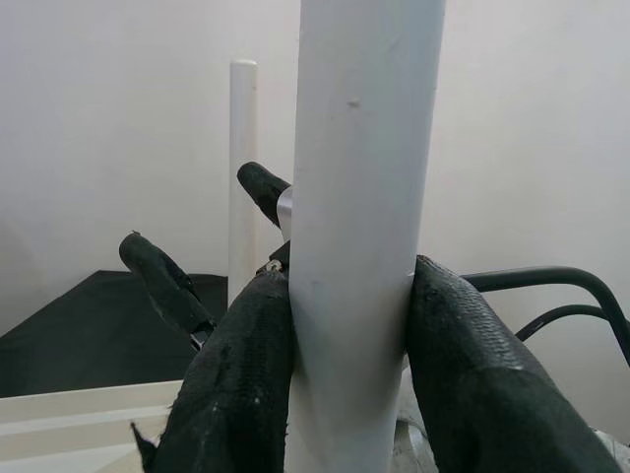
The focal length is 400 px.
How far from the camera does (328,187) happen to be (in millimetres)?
77

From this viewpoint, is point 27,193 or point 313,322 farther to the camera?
point 27,193

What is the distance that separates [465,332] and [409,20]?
54 mm

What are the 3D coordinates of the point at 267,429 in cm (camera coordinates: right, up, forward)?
(-0.8, -2.9, 6.0)

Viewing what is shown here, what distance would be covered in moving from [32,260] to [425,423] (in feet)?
3.25

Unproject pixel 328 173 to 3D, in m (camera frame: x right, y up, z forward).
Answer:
(0.001, 0.012, 0.077)

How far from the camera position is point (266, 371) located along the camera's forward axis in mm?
64

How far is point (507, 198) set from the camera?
875mm

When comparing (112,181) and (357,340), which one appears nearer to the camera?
(357,340)

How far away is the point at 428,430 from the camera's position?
0.228 feet

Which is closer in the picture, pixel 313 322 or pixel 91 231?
pixel 313 322

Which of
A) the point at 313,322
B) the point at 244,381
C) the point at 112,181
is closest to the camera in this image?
the point at 244,381

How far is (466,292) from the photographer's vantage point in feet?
0.24

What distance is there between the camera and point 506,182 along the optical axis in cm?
86.4

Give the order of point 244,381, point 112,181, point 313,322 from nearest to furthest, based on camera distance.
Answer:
point 244,381 → point 313,322 → point 112,181

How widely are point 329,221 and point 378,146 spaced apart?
0.02m

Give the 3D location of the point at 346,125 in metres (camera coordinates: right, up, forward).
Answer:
(0.005, 0.020, 0.073)

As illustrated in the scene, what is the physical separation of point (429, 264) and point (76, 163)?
0.90 m

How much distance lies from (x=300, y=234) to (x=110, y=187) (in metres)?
0.85

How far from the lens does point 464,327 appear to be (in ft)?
0.22

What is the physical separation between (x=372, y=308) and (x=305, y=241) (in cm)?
1.9

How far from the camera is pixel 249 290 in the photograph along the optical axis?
84 mm

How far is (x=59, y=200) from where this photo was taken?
0.82 metres
